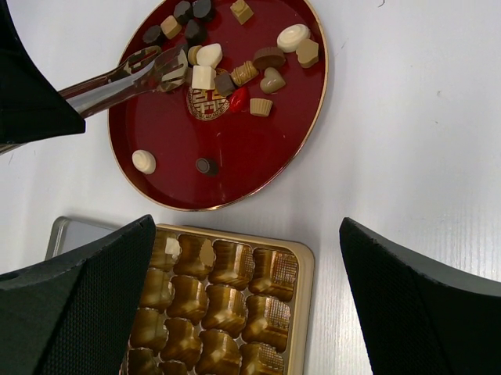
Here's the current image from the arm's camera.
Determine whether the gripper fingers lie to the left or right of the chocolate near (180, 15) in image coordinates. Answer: right
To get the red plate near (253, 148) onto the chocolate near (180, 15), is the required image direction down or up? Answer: up
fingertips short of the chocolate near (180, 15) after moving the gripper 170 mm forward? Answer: yep
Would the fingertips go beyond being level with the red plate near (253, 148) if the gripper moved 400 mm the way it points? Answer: yep
